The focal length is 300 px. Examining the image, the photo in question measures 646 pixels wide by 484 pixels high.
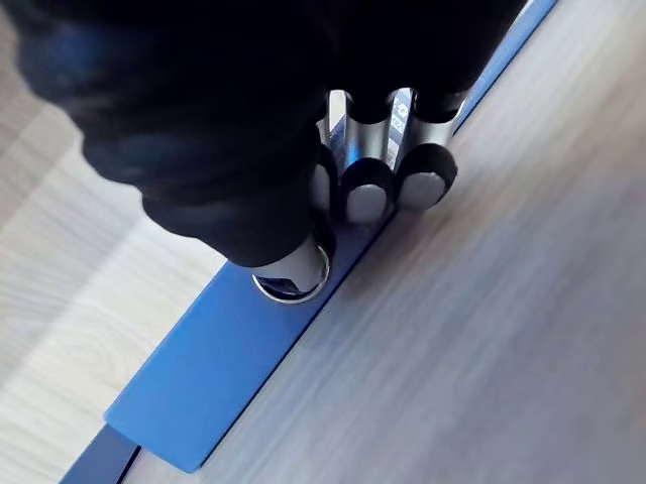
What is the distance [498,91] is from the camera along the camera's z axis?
0.555ft

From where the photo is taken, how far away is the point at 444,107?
0.097 meters

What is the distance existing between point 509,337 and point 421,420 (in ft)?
0.102

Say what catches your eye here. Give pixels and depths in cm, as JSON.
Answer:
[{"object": "wooden shelf", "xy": [486, 332], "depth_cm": 8.0}]

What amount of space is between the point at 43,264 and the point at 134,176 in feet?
1.211

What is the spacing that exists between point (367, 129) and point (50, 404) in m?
0.430

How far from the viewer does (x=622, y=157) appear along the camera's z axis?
7.9 centimetres

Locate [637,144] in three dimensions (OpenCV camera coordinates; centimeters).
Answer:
(8.6, -2.9, 7.8)

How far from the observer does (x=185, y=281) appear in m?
0.355

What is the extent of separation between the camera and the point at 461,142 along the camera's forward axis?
16.4 centimetres

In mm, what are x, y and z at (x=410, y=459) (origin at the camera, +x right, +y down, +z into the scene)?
(24, 51, 75)

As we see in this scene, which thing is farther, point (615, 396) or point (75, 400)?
point (75, 400)

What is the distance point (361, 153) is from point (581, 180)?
0.230 ft

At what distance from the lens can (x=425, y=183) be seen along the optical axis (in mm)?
113

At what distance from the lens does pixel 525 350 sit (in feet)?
0.226

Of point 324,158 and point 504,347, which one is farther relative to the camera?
point 324,158

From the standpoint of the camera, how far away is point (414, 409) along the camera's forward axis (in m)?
0.083

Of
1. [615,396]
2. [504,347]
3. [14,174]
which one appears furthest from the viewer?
[14,174]
